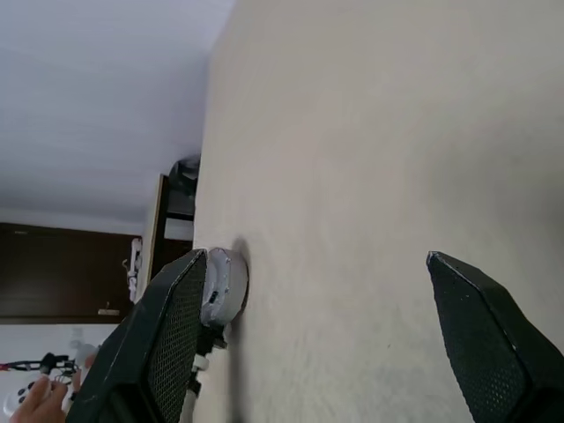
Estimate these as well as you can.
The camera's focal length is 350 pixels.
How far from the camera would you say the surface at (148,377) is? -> 6.3cm
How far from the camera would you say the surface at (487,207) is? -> 12.8cm
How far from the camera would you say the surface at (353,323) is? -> 19.1cm
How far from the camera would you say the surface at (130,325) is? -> 7.0cm
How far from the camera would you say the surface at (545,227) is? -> 11.1cm
